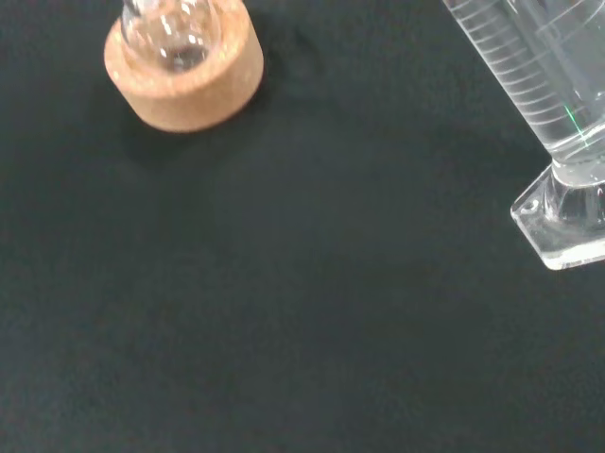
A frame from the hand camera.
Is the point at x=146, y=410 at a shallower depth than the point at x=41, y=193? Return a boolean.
True
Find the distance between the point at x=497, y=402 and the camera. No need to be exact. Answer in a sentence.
That's 22 centimetres.
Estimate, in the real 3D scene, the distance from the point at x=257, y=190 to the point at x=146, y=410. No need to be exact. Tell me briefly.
Close to 11 centimetres.
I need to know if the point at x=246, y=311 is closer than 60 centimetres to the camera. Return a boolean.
True
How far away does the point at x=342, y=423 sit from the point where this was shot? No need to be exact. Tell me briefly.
Close to 23 centimetres.
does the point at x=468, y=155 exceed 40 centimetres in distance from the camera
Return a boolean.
False
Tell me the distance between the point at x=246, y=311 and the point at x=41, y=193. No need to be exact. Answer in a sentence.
It's about 14 centimetres.
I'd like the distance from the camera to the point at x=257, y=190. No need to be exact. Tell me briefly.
Approximately 28 centimetres.
